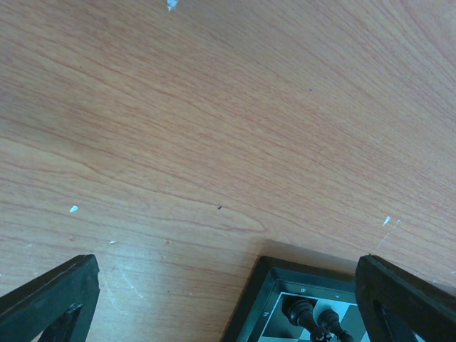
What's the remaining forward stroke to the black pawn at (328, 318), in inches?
2.2 inches from the fingertips.
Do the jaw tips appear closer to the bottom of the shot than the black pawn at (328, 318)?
No.
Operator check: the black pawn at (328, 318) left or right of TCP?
Right, as far as I can tell.
